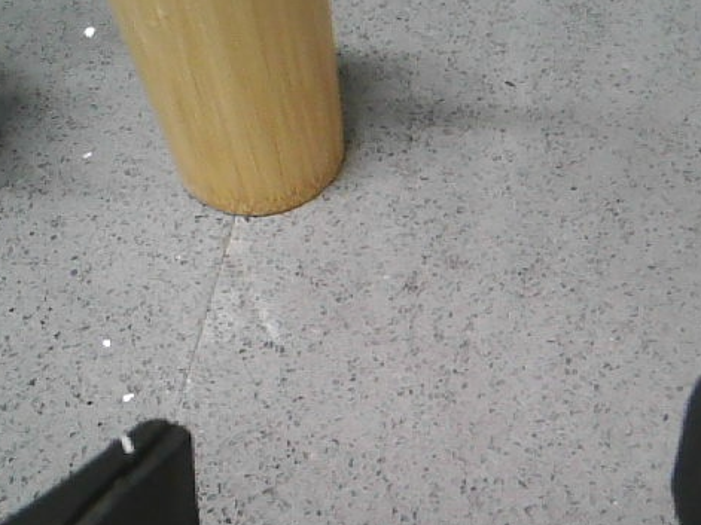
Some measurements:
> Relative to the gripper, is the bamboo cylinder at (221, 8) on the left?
yes
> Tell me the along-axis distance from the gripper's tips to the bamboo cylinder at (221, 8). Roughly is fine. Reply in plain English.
Only counting the approach direction, the bamboo cylinder at (221, 8) is forward of the fingertip plane by 16 centimetres.
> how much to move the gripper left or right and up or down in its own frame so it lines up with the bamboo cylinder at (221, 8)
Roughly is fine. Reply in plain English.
To center the bamboo cylinder at (221, 8) on the tool axis, the gripper moves 7 centimetres left and 6 centimetres up.
